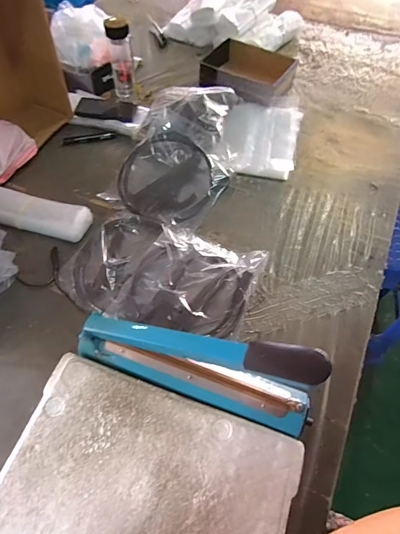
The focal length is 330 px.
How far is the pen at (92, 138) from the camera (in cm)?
89.5
